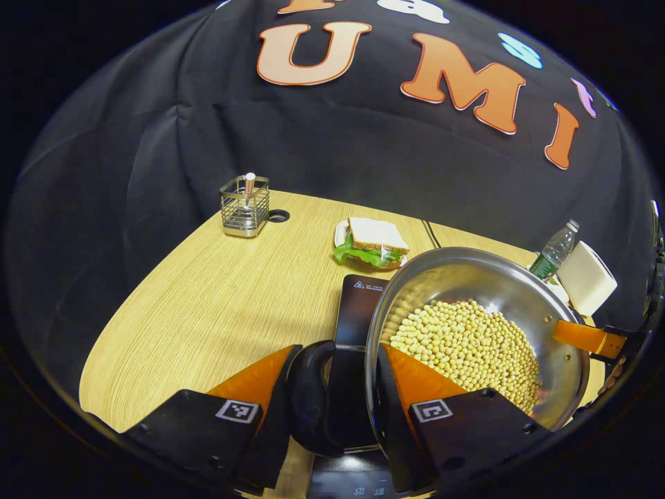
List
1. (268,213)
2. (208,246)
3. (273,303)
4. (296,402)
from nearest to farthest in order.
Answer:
1. (296,402)
2. (273,303)
3. (208,246)
4. (268,213)

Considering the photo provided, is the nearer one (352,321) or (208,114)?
(352,321)

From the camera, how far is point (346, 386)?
13.2 centimetres

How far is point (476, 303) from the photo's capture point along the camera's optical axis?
0.198 metres

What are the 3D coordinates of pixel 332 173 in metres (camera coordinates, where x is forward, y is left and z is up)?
(0.563, 0.001, 0.231)

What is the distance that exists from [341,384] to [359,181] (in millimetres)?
538

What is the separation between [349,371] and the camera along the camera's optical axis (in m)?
0.144

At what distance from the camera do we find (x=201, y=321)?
8.64 inches

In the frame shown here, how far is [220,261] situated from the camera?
30.7 centimetres

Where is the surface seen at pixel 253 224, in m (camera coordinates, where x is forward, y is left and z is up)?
(0.359, 0.134, 0.049)

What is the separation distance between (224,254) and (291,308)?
15.1 centimetres

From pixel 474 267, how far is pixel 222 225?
0.412 meters

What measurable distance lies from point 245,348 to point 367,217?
15.56 inches

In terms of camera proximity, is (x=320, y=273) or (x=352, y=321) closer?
(x=352, y=321)

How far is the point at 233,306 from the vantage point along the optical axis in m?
0.248

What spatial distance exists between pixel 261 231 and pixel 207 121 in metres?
0.490

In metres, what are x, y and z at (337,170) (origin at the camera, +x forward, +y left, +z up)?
(0.554, -0.012, 0.239)

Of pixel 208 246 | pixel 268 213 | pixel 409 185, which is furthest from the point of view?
pixel 409 185

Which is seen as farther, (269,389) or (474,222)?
(474,222)

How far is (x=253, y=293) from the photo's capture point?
0.273 metres

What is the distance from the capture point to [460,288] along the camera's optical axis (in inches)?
7.77

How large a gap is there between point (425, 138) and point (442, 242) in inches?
11.62

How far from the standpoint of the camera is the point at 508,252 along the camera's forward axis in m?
0.484
